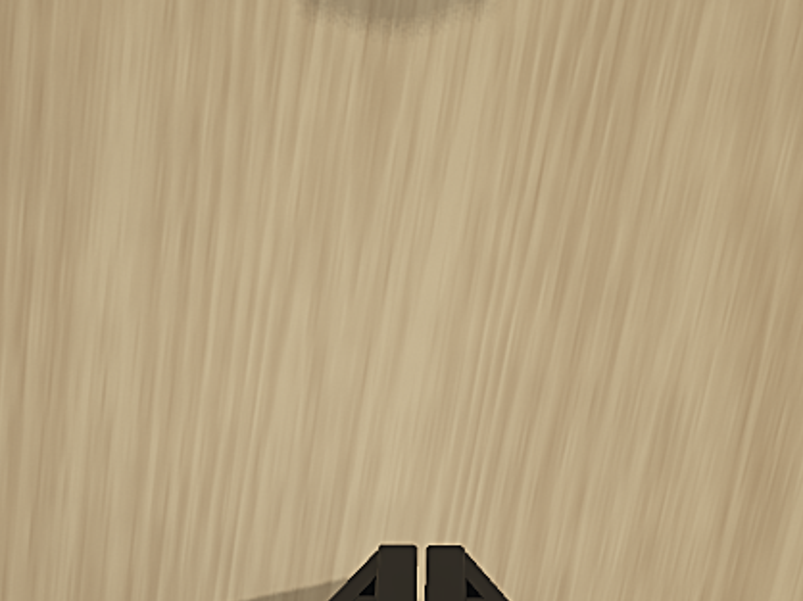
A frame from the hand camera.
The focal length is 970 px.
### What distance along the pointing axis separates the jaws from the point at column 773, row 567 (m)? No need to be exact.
about 0.10 m

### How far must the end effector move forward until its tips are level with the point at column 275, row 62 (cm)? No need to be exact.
about 13 cm

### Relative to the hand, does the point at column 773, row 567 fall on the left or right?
right

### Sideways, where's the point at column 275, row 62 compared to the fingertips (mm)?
left: 37 mm

